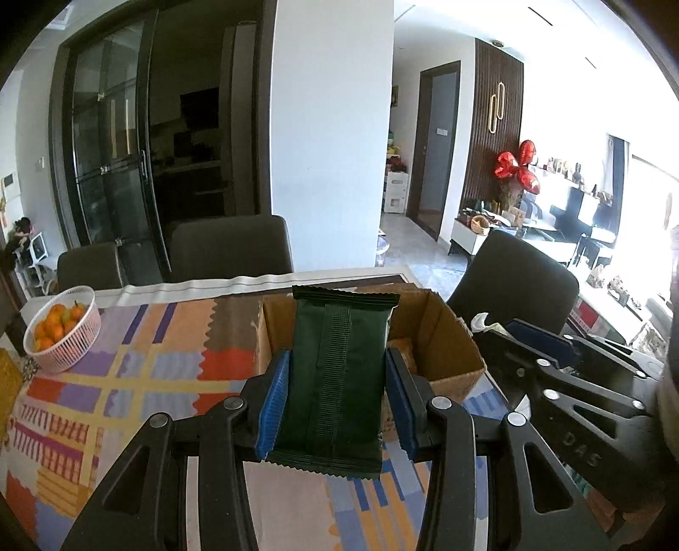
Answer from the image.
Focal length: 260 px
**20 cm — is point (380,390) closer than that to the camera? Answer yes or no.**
Yes.

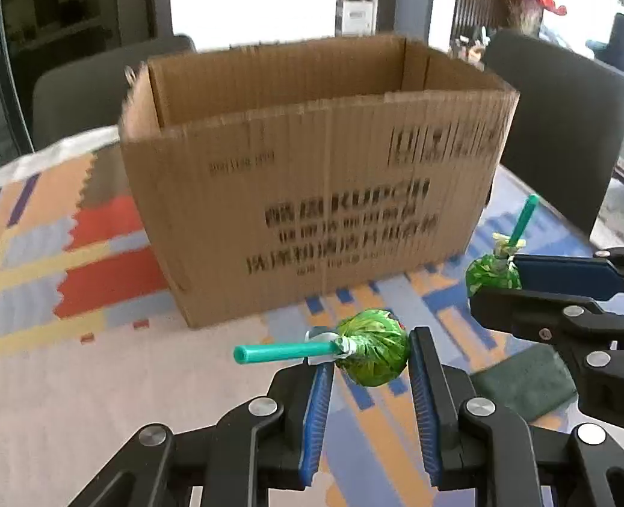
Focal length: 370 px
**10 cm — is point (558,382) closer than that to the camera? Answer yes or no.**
No.

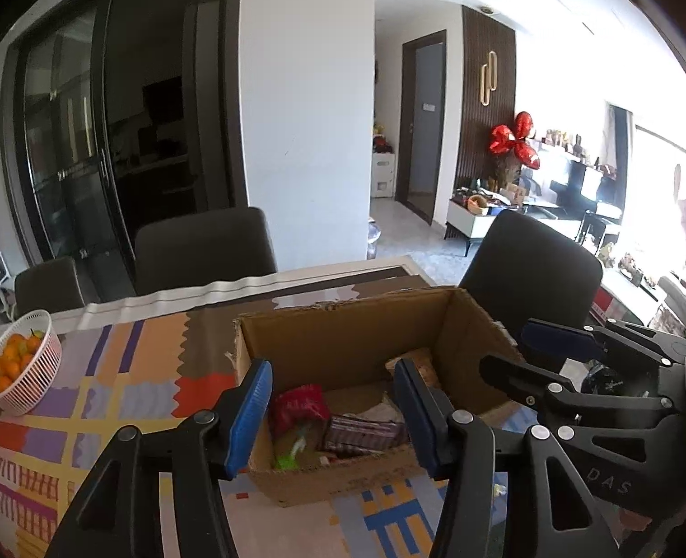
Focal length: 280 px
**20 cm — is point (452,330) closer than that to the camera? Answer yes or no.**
No.

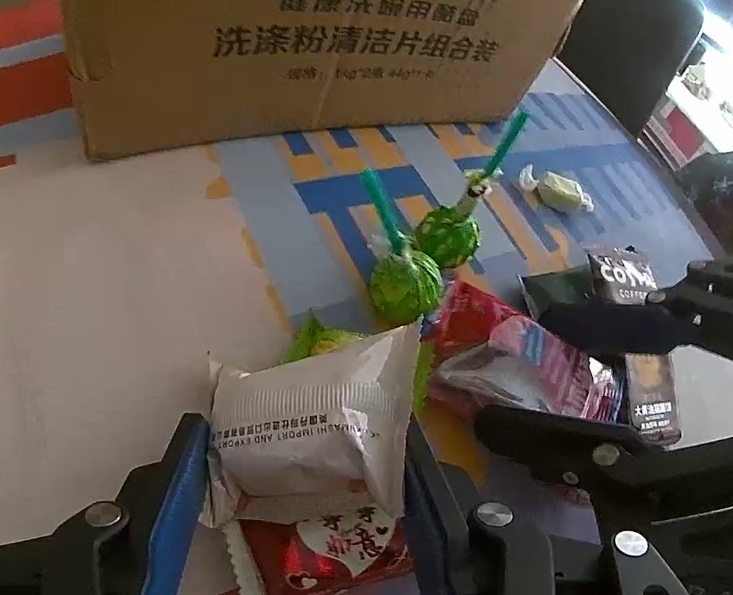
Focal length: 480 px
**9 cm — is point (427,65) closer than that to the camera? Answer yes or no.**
No.

